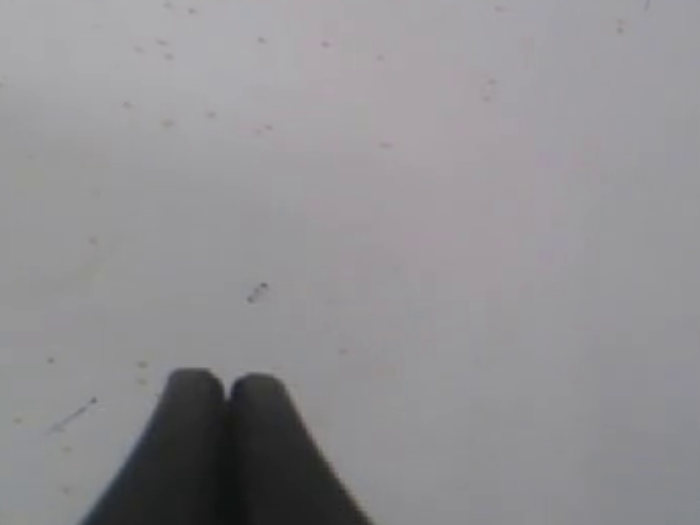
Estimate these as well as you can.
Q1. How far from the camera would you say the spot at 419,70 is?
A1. Maybe 341 millimetres.

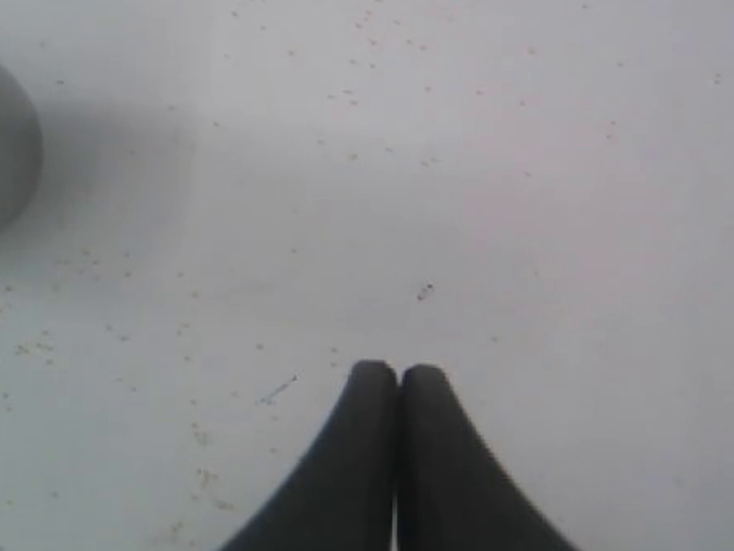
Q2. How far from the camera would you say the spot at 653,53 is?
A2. Maybe 339 millimetres.

